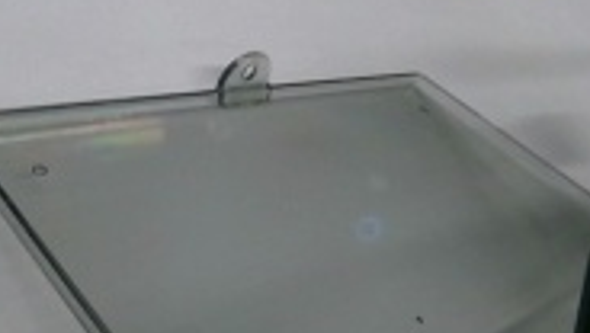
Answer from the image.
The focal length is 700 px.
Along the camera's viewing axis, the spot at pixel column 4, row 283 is 13 cm out.
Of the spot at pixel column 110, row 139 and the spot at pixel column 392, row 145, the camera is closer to the spot at pixel column 110, row 139.
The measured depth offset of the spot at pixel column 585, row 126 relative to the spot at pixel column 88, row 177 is 19 cm.
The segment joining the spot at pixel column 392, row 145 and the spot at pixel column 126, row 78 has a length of 10 cm.
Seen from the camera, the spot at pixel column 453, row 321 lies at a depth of 21 cm.
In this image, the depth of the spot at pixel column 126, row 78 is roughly 19 cm.
